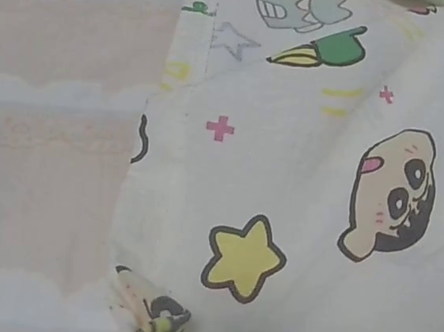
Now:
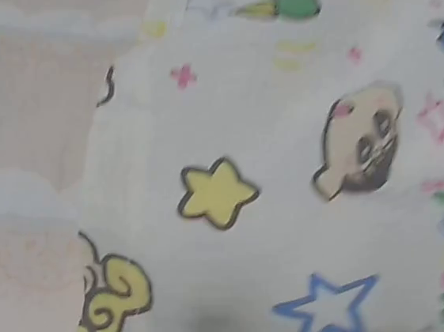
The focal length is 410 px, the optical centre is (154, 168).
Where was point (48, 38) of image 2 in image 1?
[56, 112]
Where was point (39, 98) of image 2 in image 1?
[46, 183]
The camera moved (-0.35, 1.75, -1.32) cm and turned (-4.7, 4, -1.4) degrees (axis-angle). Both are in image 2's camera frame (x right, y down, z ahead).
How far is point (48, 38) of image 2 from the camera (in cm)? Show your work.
In image 1: (56, 112)
Lens distortion: too large to triangulate
Depth by eye ≈ 15.1 cm
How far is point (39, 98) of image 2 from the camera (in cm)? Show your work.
In image 1: (46, 183)
Lens distortion: small
Corrected for the turn = (46, 183) rotated by (4.7, -4, 1.4) degrees = (15, 146)
Shift in y = 146 - 98 = 48 px
Pixels from centre = 146 - 168 = -22 px
Depth = (focal length · move down - pixels from centre · move ahead) / shift = (410 · 1.75 - (-22) · (-1.32)) / 48 = (717.5 - 29.04) / 48 = 688.46 / 48 = 14.3 cm
